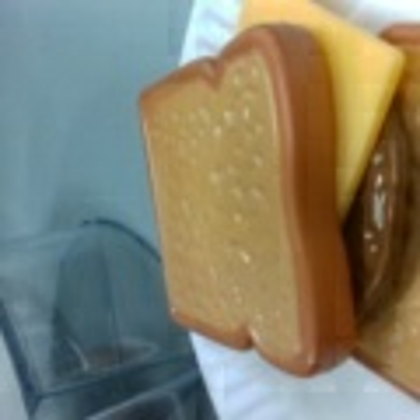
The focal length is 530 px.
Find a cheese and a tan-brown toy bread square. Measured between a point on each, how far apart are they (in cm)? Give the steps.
Cheese: at (365, 71), depth ≈ 11.4 cm
Tan-brown toy bread square: at (239, 141), depth ≈ 13.1 cm
Difference in the image plane ≈ 2.9 cm
Depth difference = 13.1 − 11.4 = 1.7 cm
Straight-line distance = √(difference in the image plane² + depth difference²) = √(2.9² + 1.7²) = 3.4 cm
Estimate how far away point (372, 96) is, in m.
0.11
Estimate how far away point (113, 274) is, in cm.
27.8
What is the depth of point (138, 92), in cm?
25.2
